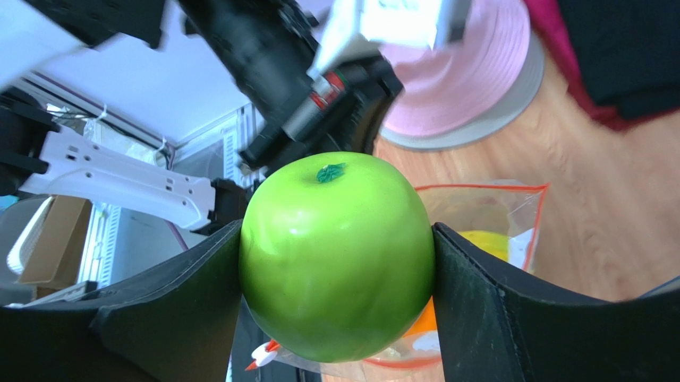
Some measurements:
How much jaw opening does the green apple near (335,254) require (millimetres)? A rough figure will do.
69
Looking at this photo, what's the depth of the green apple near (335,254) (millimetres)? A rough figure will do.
101
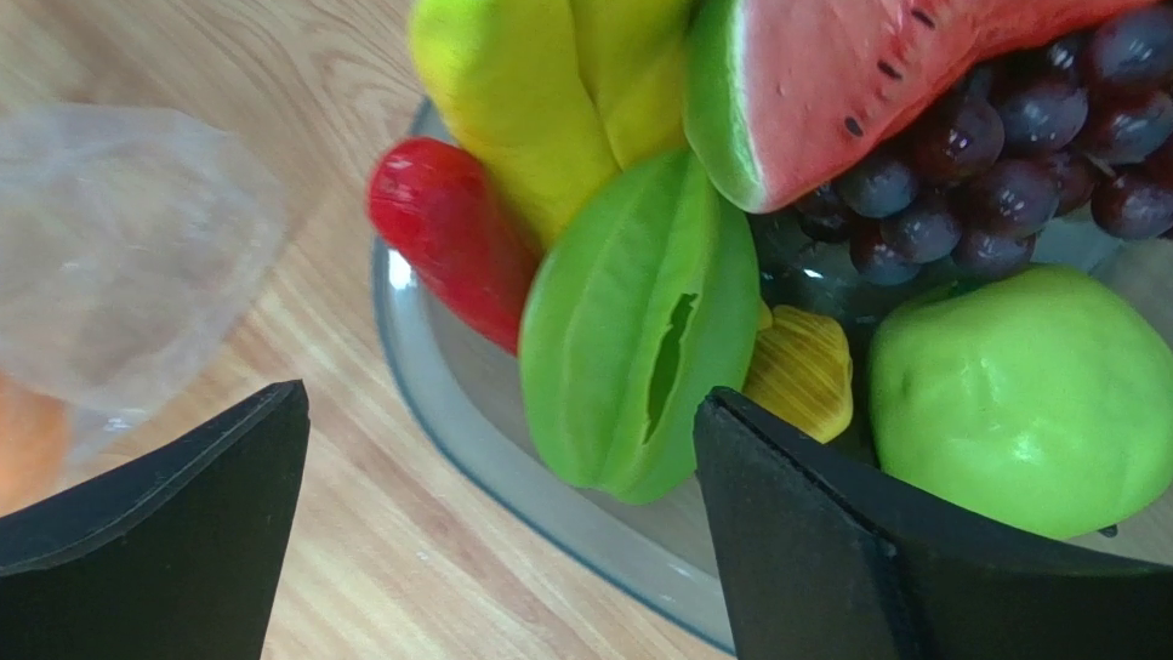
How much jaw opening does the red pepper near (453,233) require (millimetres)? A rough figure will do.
29
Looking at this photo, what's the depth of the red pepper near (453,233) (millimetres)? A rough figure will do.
200
